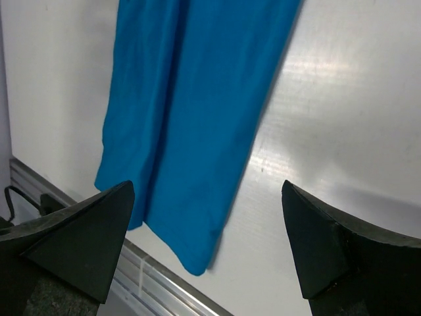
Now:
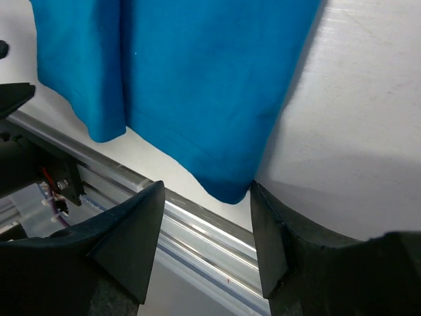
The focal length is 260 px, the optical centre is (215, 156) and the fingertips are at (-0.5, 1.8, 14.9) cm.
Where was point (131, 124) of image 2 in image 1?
[148, 222]
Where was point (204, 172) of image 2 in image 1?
[182, 254]
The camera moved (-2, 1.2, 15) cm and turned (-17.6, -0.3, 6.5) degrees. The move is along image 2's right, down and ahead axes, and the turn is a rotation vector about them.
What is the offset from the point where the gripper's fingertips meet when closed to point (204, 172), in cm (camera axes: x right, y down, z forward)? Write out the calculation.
Same point in image 1: (182, 254)
Lens distortion: small, but the parallax is too slight for a reliable depth
Depth by eye ≈ 15.8 cm
Right of the camera = (x − centre x) × depth ÷ focal length = (204 − 215) × 15.8 ÷ 260 = -0.7 cm
Down from the camera = (y − centre y) × depth ÷ focal length = (172 − 156) × 15.8 ÷ 260 = 1.0 cm
From the fingertips = (right, down, depth) − fingertips = (-0.7, 1.0, 15.8) − (-0.5, 1.8, 14.9) = (-0.2, -0.8, 0.9) cm
Between the fingers? maybe
